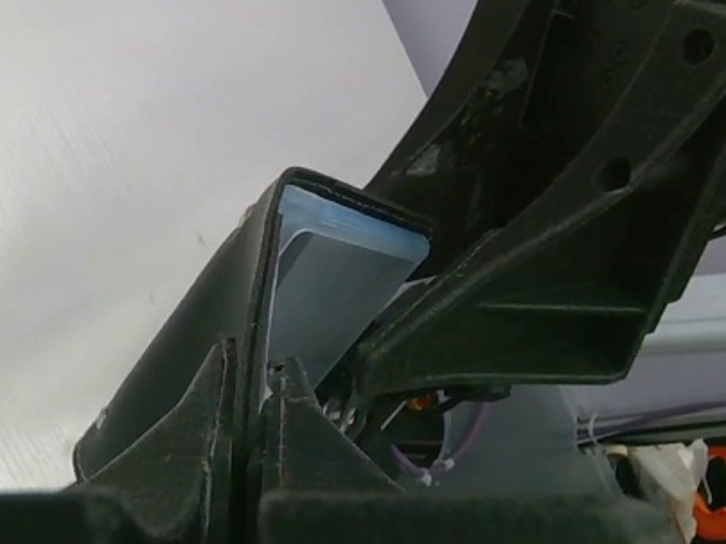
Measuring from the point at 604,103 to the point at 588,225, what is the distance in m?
0.042

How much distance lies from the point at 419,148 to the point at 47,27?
0.337m

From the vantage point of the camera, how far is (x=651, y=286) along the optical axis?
19.2 cm

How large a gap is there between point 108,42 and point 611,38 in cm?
37.8

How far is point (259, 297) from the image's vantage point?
0.442ft

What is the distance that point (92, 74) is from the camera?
45.5 centimetres

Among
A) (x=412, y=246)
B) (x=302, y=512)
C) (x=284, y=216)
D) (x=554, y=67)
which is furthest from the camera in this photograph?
(x=554, y=67)

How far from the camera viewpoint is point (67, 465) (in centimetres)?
37.8

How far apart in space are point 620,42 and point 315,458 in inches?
6.26

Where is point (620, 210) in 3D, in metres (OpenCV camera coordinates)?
(0.066, -0.016, 0.188)

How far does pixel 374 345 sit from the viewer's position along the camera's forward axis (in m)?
0.178

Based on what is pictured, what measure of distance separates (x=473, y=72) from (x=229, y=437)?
0.152 meters

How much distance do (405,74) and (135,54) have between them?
1.150 feet

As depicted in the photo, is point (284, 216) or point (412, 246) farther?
point (412, 246)

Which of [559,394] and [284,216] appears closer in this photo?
[284,216]

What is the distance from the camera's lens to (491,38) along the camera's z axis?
0.210m

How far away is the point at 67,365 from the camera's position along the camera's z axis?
0.392 metres

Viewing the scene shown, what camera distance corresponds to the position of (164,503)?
7.0 centimetres

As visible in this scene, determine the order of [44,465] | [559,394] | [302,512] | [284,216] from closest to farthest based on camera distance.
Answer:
1. [302,512]
2. [284,216]
3. [44,465]
4. [559,394]

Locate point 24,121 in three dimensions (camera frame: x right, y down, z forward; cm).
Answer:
(-20.5, -9.1, 40.8)

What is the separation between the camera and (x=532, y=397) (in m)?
0.792

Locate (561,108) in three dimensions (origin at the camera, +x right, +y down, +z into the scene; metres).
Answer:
(0.059, -0.049, 0.217)
